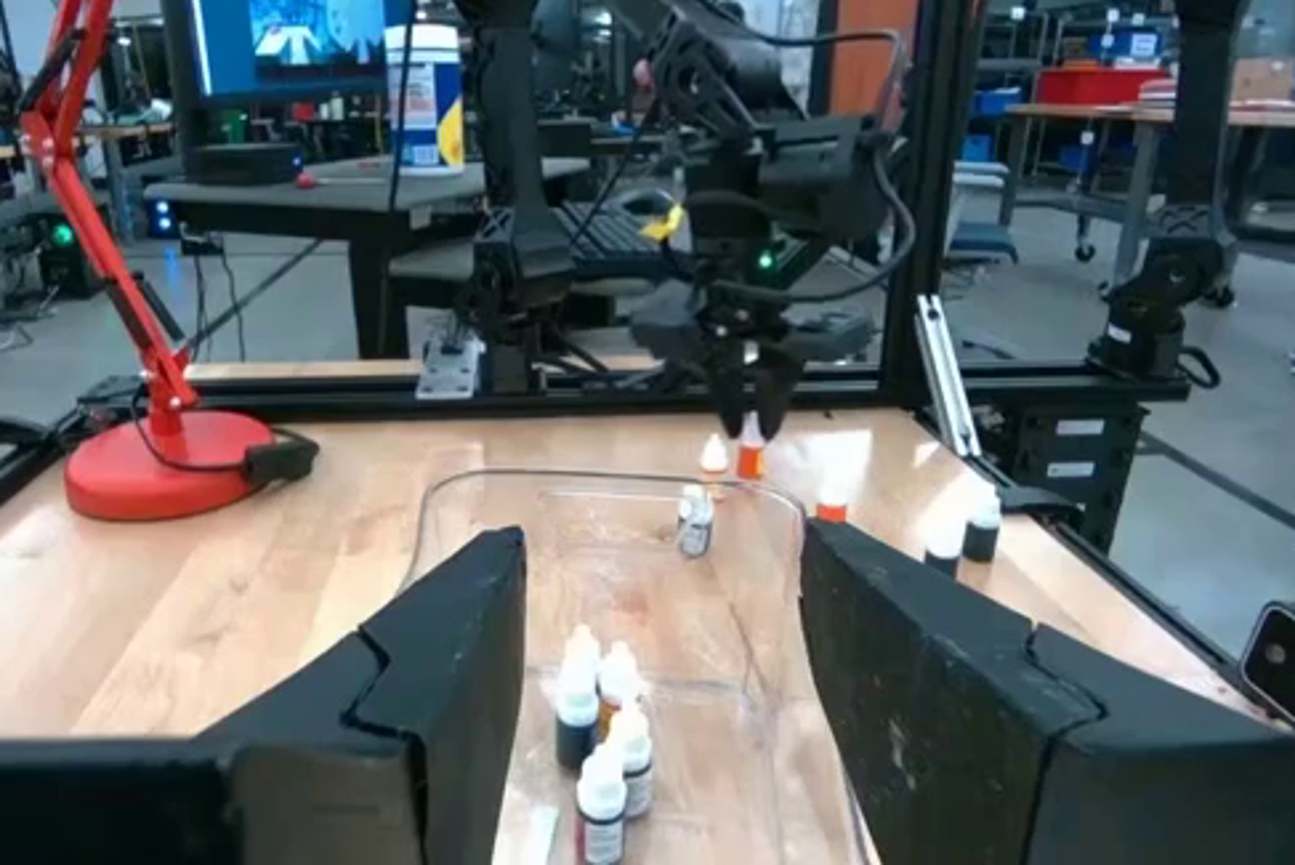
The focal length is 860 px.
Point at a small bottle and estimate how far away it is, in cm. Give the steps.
Location: (578, 677)
Endpoints: (577, 661), (577, 767)
Size in pixels = 767 - 661 = 106 px
Real size ~ 4.7 cm
Distance = focal length * real size / size in pixels = 860 * 4.7 / 106 = 38.1 cm
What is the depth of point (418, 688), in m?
0.065
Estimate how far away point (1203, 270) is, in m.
0.714
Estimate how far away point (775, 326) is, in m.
0.556
